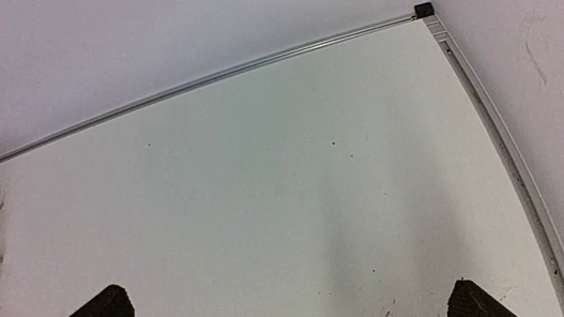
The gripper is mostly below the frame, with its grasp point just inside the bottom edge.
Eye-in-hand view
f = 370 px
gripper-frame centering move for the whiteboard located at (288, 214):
0.2 in left and 7.1 in down
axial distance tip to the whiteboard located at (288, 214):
9.9 in
